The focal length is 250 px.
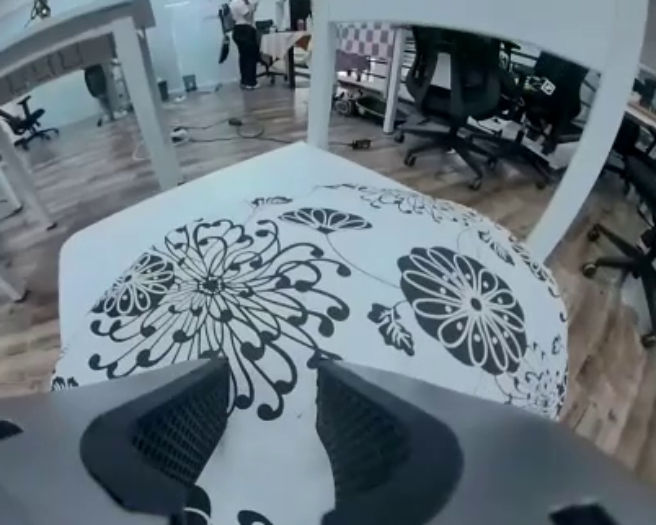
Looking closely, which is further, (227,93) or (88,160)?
(227,93)

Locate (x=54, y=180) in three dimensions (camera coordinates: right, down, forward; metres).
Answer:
(-1.953, -0.563, 1.027)

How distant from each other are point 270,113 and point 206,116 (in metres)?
0.626

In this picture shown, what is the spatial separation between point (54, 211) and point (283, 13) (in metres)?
3.444

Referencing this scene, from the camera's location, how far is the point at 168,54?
2619 millimetres

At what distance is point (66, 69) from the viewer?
1.007ft

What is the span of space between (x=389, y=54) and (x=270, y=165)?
159.2 cm

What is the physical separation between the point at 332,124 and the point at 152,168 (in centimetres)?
132.9

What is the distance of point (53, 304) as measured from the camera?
0.506m

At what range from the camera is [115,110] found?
2157 millimetres

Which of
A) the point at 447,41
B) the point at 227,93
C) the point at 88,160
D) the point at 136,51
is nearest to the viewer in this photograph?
the point at 136,51

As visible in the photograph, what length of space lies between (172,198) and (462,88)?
1.253m

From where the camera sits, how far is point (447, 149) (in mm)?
1365

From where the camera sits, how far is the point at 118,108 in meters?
2.240

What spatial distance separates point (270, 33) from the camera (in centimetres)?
235.0

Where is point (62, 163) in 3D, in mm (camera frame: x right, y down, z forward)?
(-2198, -801, 1206)

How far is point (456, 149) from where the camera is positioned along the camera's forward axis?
1271 mm

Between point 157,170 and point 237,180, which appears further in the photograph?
point 157,170

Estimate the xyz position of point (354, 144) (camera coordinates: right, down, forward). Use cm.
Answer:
(18.2, -70.2, 139.2)

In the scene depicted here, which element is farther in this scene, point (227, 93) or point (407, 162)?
point (227, 93)

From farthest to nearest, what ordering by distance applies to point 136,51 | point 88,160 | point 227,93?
1. point 227,93
2. point 88,160
3. point 136,51

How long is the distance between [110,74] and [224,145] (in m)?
2.924

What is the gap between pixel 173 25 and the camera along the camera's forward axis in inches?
92.25
